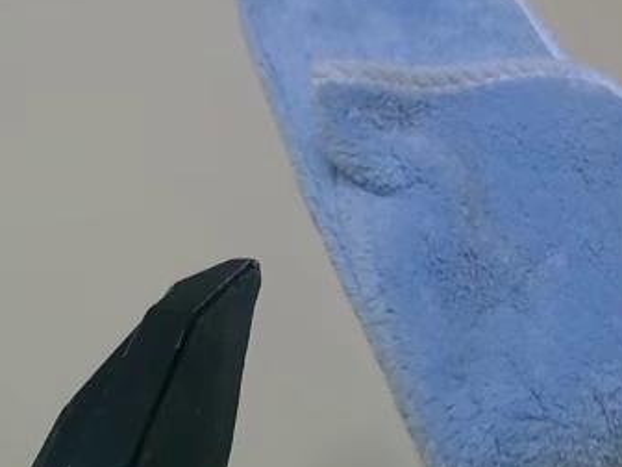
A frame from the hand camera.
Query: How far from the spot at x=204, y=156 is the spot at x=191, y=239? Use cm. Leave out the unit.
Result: 3.5
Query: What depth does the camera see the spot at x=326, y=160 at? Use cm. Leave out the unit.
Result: 23.7
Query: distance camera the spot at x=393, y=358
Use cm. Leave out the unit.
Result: 19.4
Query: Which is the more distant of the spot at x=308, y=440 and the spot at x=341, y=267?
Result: spot at x=341, y=267
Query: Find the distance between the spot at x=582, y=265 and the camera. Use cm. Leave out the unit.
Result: 20.9
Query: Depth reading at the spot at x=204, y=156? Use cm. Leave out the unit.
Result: 24.7
